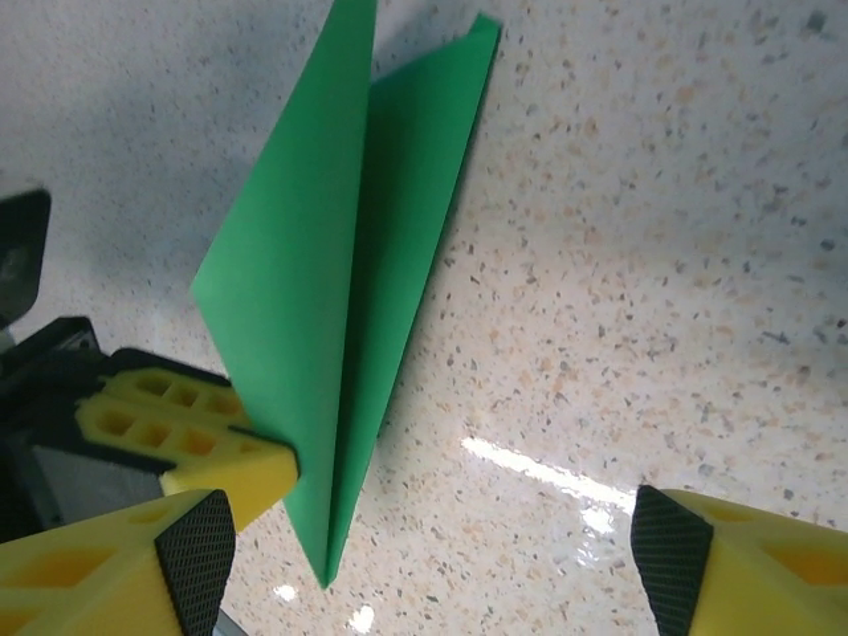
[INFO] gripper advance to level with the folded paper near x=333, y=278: 0.068m
